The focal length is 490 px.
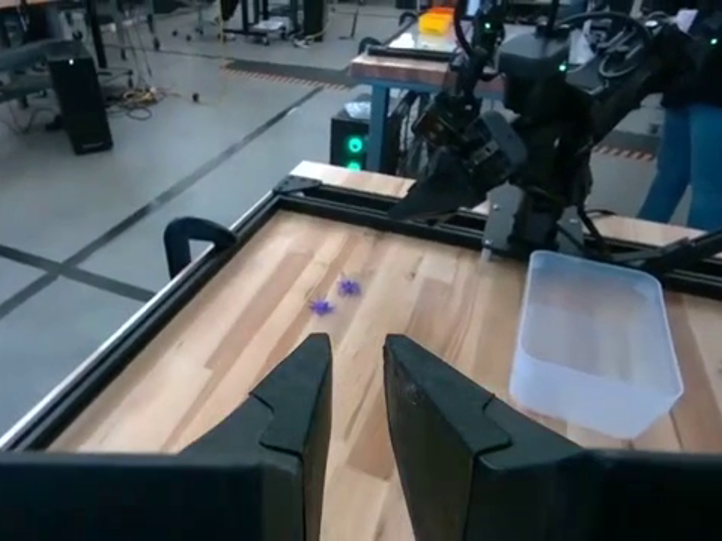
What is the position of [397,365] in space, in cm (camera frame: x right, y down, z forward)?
(0.6, 1.7, 9.0)

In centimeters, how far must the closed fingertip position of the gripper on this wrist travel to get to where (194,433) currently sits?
35.6

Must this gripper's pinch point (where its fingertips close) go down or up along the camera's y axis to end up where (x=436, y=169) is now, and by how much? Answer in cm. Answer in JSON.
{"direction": "up", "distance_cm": 11.8}

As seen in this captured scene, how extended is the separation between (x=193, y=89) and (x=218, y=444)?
16.086 ft

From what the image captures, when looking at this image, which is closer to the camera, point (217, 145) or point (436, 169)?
point (436, 169)

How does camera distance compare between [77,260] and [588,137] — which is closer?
[588,137]

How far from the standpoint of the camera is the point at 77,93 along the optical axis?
294.0cm

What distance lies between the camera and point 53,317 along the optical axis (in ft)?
5.909

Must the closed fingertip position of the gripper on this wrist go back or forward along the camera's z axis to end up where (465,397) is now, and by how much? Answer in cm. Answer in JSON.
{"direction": "back", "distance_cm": 3.3}

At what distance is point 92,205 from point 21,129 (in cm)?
150.5

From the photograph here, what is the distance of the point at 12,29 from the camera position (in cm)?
332.2

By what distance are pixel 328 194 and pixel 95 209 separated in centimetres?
224.4

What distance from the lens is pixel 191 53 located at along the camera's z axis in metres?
5.308

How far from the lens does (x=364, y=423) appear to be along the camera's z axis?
1.433 feet

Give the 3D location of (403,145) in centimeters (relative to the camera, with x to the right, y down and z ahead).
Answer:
(21.0, -63.9, 251.5)

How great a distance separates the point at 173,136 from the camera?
3446 mm

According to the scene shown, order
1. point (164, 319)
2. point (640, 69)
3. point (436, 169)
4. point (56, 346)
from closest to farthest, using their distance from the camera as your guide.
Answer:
point (436, 169) → point (164, 319) → point (640, 69) → point (56, 346)

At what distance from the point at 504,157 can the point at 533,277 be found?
18.3cm

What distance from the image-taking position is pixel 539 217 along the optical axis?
632mm

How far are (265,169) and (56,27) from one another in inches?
71.20

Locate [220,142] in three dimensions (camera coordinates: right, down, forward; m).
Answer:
(-1.009, -0.918, 3.406)

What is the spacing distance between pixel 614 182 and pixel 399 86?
202.9 cm

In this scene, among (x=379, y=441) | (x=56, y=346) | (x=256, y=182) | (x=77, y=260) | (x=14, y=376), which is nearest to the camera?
(x=379, y=441)

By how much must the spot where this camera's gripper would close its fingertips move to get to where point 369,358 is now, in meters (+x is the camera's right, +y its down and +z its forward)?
(0.007, 0.070, 0.394)

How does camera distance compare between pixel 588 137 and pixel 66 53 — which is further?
pixel 66 53

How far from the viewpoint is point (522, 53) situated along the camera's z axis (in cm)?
46.9

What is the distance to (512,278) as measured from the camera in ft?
2.085
